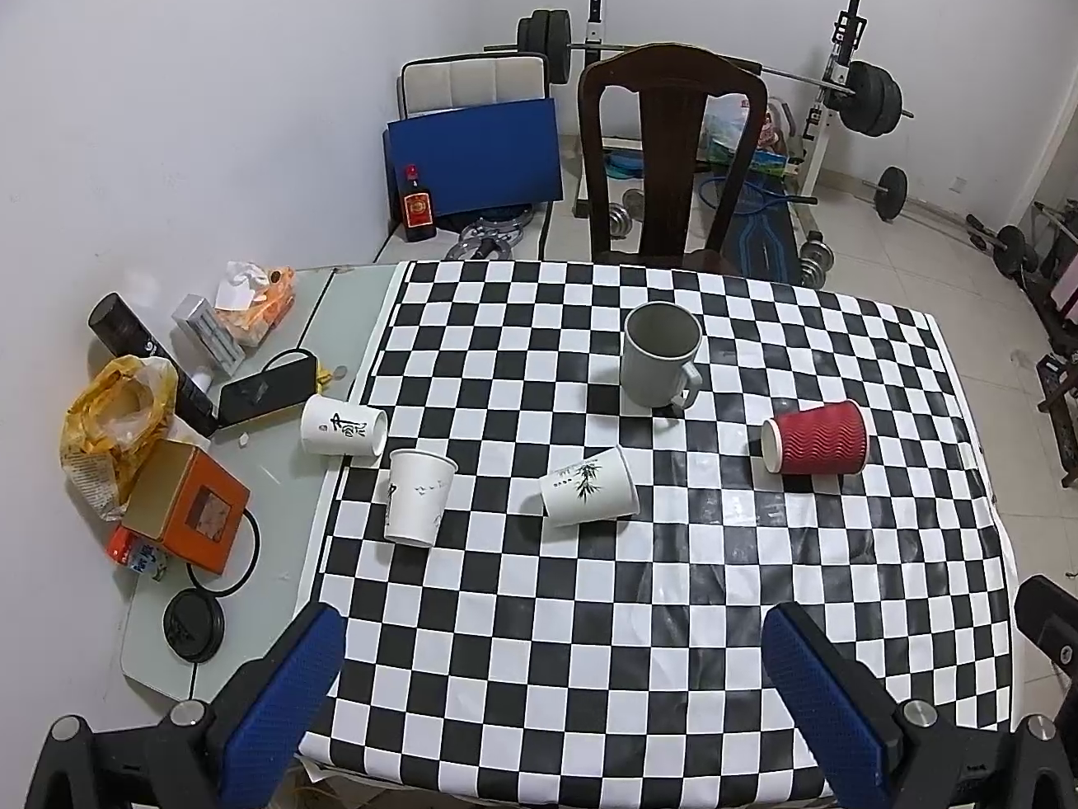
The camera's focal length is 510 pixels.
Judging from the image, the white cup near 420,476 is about 10 centimeters long.
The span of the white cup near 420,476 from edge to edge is 6 centimeters.
